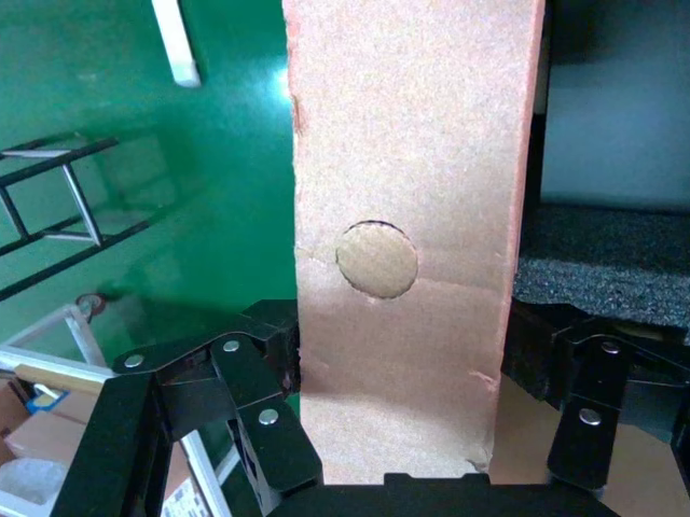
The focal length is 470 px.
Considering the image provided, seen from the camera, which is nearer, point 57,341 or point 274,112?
point 274,112

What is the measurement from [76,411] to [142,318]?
23.77 inches

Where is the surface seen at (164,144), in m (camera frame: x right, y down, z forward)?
(-0.492, -0.311, 1.315)

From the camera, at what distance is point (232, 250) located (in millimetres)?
1419

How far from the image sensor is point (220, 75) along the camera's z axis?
1.139m

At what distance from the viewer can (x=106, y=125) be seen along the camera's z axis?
136.1cm

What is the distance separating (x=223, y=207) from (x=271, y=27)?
507 mm

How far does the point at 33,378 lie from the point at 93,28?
3.148ft

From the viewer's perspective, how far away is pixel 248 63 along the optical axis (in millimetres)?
1094

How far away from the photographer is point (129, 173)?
55.87 inches

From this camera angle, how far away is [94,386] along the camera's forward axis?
1.269 m

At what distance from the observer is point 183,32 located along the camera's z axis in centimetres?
111.2

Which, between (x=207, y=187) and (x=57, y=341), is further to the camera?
(x=57, y=341)

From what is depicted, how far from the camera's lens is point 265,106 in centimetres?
113.1

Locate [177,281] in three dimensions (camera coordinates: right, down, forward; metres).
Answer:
(-0.556, 0.078, 1.597)

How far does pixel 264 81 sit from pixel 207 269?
65.2 cm
